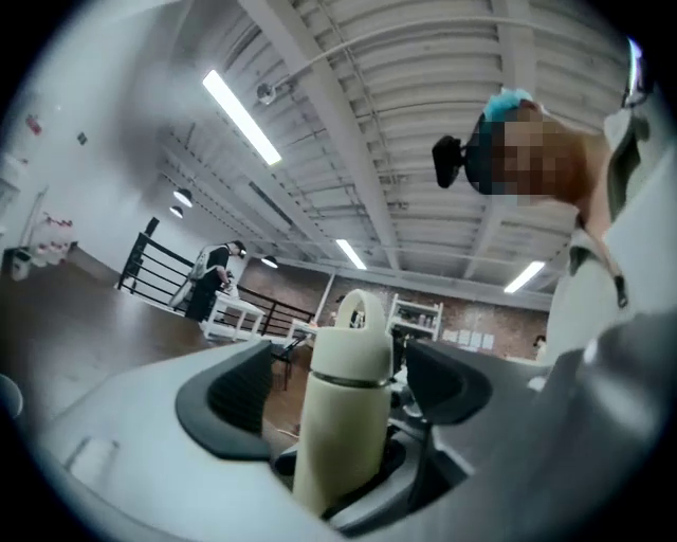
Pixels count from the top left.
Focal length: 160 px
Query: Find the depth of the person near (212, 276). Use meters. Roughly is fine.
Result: 1.6m
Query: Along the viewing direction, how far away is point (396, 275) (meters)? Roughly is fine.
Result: 3.9m
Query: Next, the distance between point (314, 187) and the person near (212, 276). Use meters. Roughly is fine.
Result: 2.0m
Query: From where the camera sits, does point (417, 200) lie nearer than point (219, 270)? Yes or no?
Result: no
